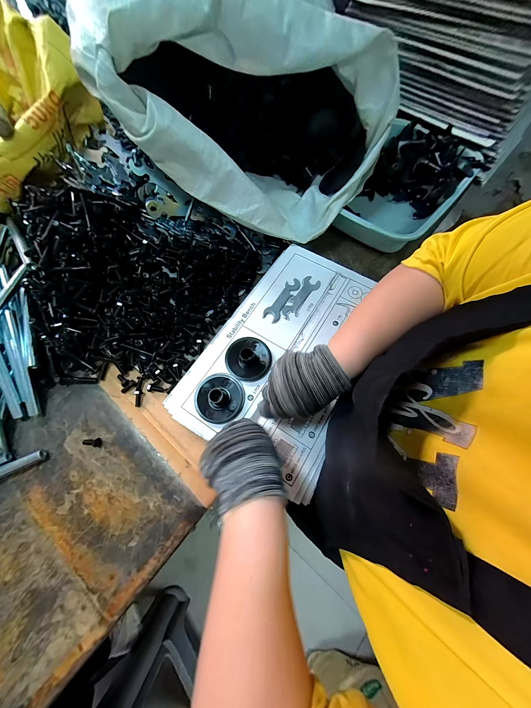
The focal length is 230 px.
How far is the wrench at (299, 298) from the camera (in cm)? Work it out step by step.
Edges: (318, 280), (287, 320)
Physical span parallel to the image plane ≈ 8.8 cm
Span in the image = √((318 − 287)² + (320 − 280)²) = 51 px
Distance = focal length × physical span / span in the image = 230 × 8.8 / 51 = 39.7 cm
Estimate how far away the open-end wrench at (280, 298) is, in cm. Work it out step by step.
Edges: (298, 280), (272, 322)
Physical span parallel to the image plane ≈ 8.6 cm
Span in the image = √((298 − 272)² + (322 − 280)²) = 49 px
Distance = focal length × physical span / span in the image = 230 × 8.6 / 49 = 40.4 cm
